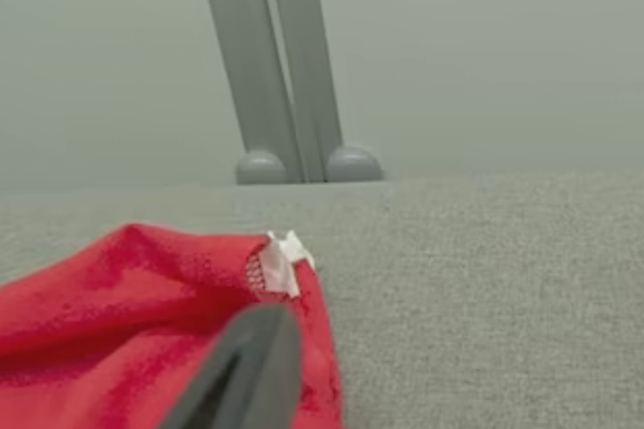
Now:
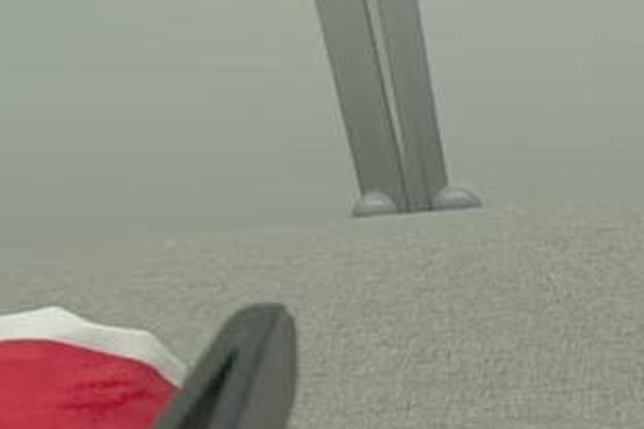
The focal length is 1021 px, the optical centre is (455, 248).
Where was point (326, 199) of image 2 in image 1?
[206, 154]
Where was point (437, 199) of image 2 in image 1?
[331, 162]
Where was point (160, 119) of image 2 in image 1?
[15, 53]
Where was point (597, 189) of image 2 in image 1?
[508, 158]
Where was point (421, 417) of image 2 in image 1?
out of view
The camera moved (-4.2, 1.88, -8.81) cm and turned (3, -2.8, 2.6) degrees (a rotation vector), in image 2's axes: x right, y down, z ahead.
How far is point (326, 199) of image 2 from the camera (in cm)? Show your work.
In image 1: (206, 154)
Lens distortion: small
Without the rotation = (206, 154) rotated by (-3, 2.8, -2.6) degrees = (256, 219)
Parallax in x = 256 − 326 = -70 px
Pixels from centre = 256 − 455 = -199 px
Depth = (focal length × move right − pixels from centre × move ahead) ÷ parallax = (1021 × (-4.2) − (-199) × (-8.81)) ÷ (-70) = (-4288.2 − 1753.19) ÷ (-70) = -6041.39 ÷ (-70) = 86.3 cm
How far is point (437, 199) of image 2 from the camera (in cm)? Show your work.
In image 1: (331, 162)
Lens distortion: small
Without the rotation = (331, 162) rotated by (-3, 2.8, -2.6) degrees = (379, 220)
Parallax in x = 379 − 437 = -58 px
Pixels from centre = 379 − 455 = -76 px
Depth = (focal length × move right − pixels from centre × move ahead) ÷ parallax = (1021 × (-4.2) − (-76) × (-8.81)) ÷ (-58) = (-4288.2 − 669.56) ÷ (-58) = -4957.76 ÷ (-58) = 85.5 cm
